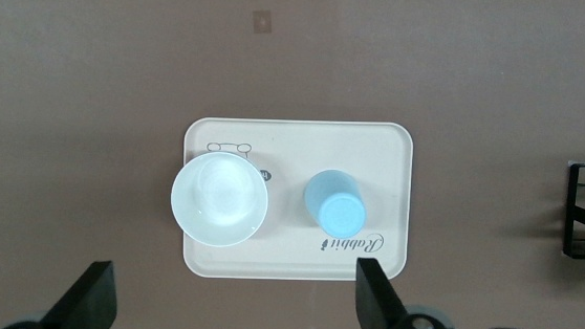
How far forward along the gripper's axis does the light blue cup sit relative to the gripper's fingertips?
A: 522 mm B: 303 mm
Answer: B
is the light blue cup more right than the gripper fingers
A: Yes B: No
Answer: A
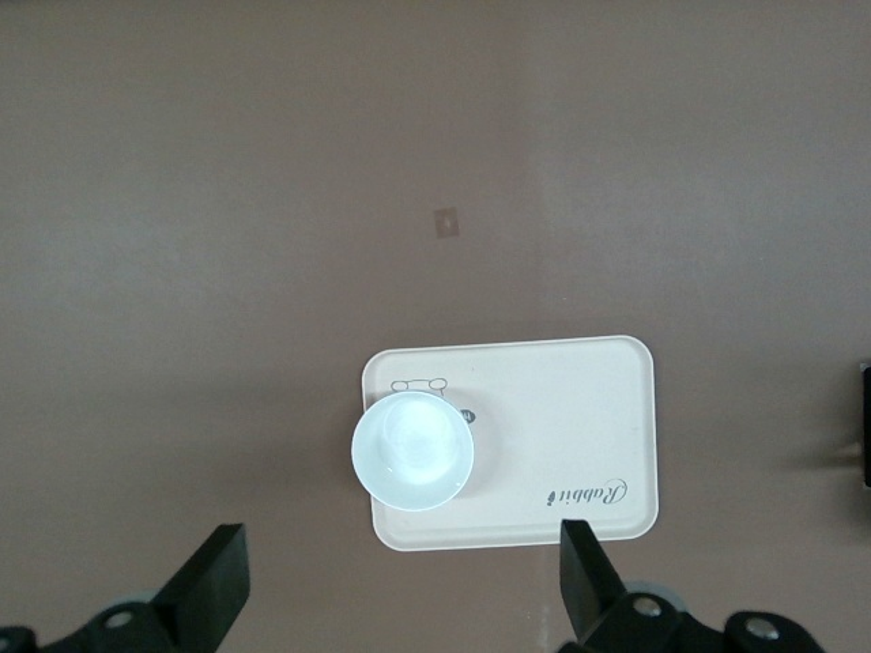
How far forward along the gripper's axis does the white bowl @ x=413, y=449 sit relative to the gripper's fingertips?
A: 236 mm B: 382 mm C: 146 mm
Answer: B
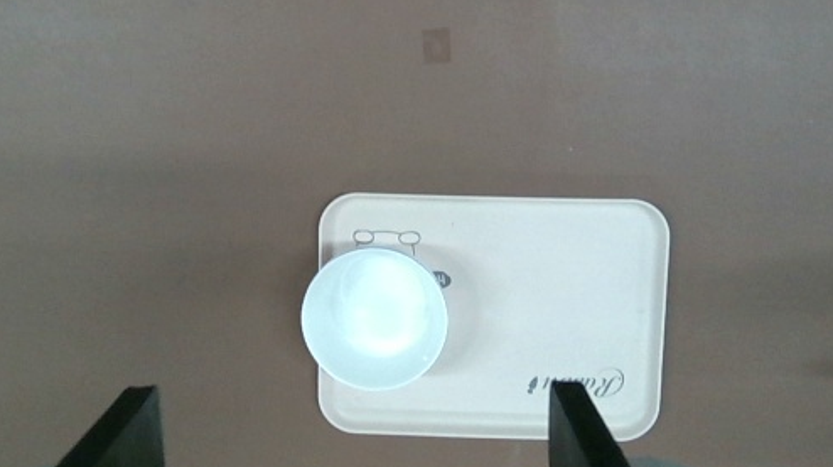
How far forward along the gripper's axis does the white bowl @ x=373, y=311 sit relative to the gripper's fingertips?
A: 202 mm B: 398 mm C: 284 mm D: 144 mm
Answer: B
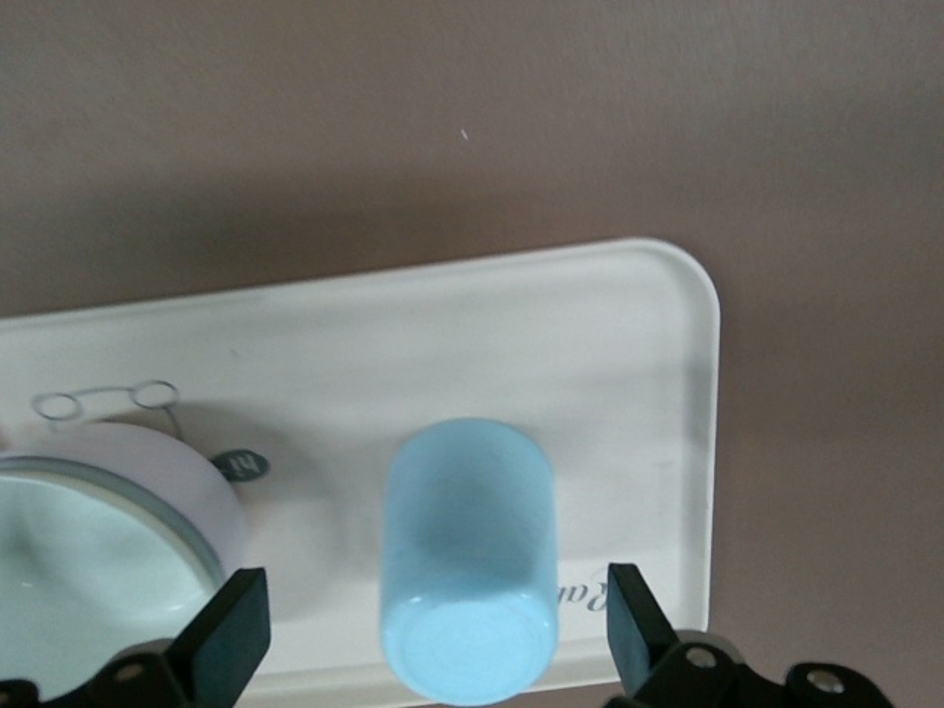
How far forward along the gripper's axis does the light blue cup sit relative to the gripper's fingertips?
A: 37 mm B: 18 mm
Answer: B
